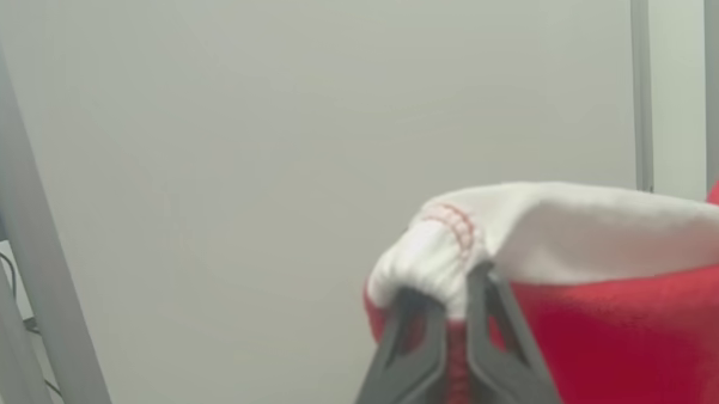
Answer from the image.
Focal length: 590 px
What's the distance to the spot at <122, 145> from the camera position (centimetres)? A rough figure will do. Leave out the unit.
52

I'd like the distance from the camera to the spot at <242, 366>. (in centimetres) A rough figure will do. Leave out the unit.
60

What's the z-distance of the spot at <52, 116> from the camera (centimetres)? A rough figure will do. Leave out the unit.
49

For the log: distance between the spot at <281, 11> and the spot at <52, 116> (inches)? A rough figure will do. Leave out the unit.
8

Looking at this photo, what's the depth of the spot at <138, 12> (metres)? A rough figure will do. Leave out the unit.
0.52

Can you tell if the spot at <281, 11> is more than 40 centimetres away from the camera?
yes

